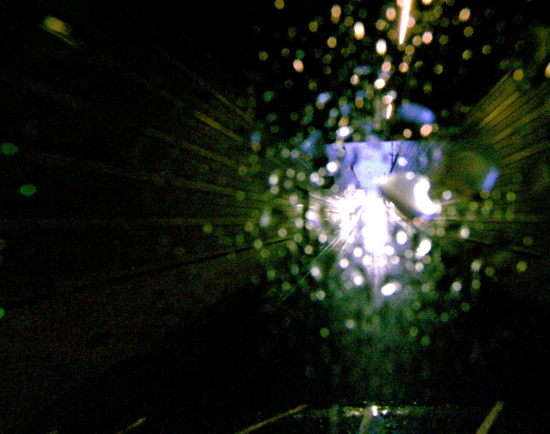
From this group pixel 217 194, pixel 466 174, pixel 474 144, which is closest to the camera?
pixel 217 194

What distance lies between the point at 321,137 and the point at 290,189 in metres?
7.26

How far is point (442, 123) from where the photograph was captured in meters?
11.9

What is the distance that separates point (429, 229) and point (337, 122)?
19.3 ft

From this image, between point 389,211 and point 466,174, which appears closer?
point 466,174

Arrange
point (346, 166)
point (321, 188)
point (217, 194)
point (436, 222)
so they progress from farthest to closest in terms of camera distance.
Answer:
point (346, 166) → point (321, 188) → point (436, 222) → point (217, 194)

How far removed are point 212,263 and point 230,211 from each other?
3.55ft

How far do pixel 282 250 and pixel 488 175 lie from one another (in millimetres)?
5779

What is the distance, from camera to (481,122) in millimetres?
7335

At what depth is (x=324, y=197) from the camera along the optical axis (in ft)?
62.2

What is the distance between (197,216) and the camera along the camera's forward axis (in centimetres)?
587

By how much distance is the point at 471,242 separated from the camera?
8302 millimetres

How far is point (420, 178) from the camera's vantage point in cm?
1845

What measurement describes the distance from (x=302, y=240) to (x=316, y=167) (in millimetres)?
3966

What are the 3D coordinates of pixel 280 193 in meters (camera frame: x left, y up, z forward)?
(-0.18, 0.63, 10.55)

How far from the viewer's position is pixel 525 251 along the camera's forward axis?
16.7 feet

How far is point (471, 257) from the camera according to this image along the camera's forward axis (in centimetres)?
827

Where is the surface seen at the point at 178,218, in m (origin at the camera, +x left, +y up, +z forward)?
(1.20, -0.02, 5.44)

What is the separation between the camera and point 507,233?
586 cm

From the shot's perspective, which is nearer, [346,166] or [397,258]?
[397,258]

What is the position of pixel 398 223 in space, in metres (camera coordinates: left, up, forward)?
(-8.47, -0.50, 25.54)

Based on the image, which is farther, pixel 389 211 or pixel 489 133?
pixel 389 211

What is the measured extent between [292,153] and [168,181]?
7292 millimetres
